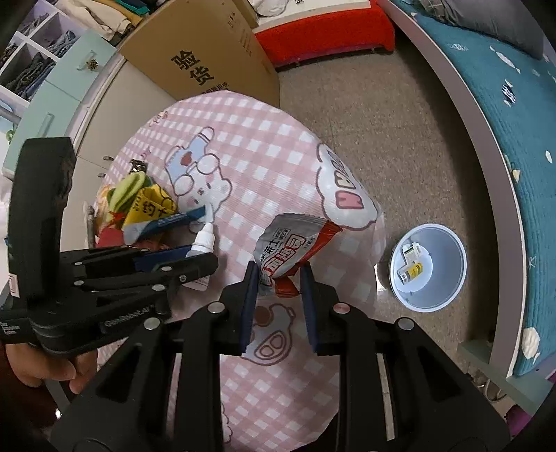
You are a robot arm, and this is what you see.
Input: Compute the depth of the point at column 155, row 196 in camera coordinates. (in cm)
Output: Roughly 22cm.
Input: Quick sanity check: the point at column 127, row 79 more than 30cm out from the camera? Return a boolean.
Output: true
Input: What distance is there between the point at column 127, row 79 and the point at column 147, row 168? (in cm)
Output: Estimated: 78cm.
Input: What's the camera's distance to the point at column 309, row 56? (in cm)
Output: Depth: 102cm.
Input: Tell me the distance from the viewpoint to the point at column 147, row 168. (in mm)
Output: Roughly 273mm.
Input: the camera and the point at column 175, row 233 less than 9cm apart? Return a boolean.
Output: false
